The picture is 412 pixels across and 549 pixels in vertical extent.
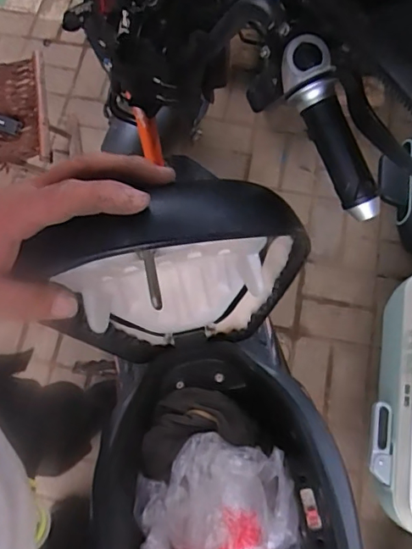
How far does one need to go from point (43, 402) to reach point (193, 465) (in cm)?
58.7

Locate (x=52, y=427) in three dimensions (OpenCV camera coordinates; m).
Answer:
(-0.326, 0.323, 1.074)

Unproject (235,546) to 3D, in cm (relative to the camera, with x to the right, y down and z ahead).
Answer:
(3.1, 28.0, 53.2)

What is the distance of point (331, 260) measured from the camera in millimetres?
1322

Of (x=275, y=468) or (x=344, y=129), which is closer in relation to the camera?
(x=344, y=129)

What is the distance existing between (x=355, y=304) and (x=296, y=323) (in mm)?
161

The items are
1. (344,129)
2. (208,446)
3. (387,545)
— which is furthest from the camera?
(387,545)

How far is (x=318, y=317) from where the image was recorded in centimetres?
127.9

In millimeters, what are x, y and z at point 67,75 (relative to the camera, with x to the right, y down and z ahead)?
(-444, -641, 1531)

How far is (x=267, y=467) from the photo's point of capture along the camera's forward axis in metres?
0.597

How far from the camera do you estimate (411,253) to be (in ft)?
4.261

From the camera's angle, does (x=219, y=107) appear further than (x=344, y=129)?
Yes

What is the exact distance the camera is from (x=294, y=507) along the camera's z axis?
1.876ft

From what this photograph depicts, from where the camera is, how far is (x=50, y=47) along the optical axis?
1.555m

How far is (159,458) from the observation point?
659mm

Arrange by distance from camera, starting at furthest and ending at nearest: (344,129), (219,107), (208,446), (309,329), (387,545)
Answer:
(219,107) → (309,329) → (387,545) → (208,446) → (344,129)

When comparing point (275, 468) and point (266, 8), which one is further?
point (275, 468)

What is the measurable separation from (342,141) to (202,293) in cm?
32.3

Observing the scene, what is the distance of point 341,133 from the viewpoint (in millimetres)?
409

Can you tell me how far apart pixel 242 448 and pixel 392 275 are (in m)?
0.833

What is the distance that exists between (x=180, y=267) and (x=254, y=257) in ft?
0.449

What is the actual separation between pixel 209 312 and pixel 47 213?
44.7 centimetres

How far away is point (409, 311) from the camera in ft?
3.356
